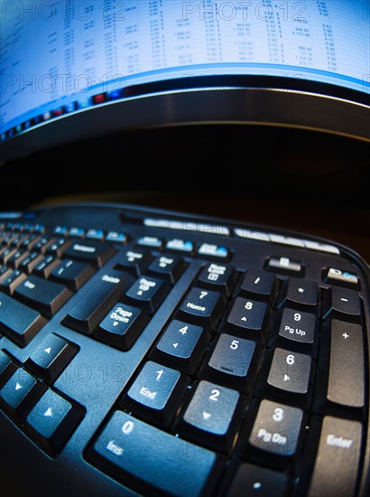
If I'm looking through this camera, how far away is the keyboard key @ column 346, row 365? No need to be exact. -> 0.16 metres
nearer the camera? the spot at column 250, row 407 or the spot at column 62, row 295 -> The spot at column 250, row 407
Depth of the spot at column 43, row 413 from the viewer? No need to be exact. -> 0.17 metres
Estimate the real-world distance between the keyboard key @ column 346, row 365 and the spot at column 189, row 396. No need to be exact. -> 0.05 metres
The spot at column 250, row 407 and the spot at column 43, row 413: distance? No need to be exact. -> 0.07 metres
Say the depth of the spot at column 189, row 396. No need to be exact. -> 0.16 metres
